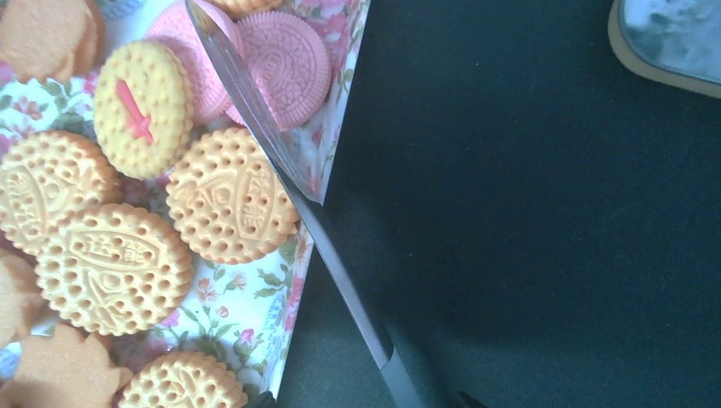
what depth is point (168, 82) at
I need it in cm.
11.9 cm.
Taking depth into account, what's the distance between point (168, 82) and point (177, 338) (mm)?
92 mm.
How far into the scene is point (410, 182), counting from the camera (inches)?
5.3 in.
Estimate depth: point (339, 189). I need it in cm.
13.6 cm.
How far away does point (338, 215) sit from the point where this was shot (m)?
0.136 m.
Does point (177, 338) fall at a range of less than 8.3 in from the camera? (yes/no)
Yes.
